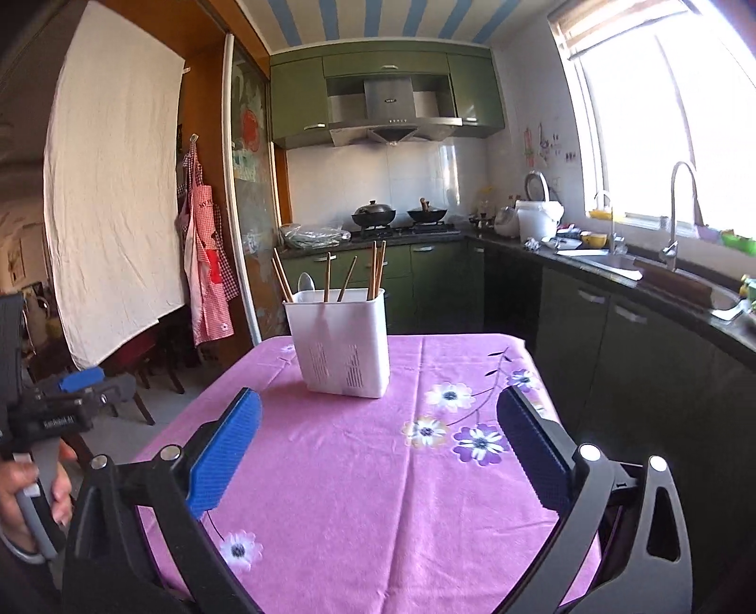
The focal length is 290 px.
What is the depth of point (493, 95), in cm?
166.4
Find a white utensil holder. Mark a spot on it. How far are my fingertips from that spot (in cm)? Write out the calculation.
Where the fingertips would meet: at (378, 392), depth ≈ 12.9 cm
White utensil holder: at (339, 339), depth ≈ 41.0 cm
Forward = object depth - fingertip depth = 41.0 - 12.9 = 28.1 cm
Right of the fingertips ≈ -5.2 cm
Down from the fingertips ≈ 0.3 cm
Total distance = √(forward² + right² + down²) = √(28.1² + (-5.2)² + 0.3²) = 28.6 cm
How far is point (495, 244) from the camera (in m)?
1.445
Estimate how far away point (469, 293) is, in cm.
198.3
